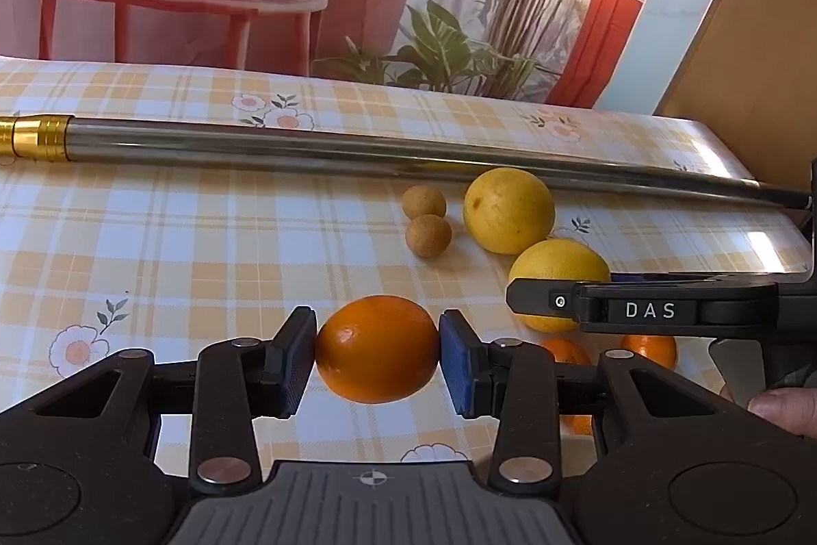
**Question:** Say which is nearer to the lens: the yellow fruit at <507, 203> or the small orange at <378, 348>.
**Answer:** the small orange

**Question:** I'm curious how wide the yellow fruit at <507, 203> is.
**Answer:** 6 centimetres

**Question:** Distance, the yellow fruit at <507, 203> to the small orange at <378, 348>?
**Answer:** 19 centimetres

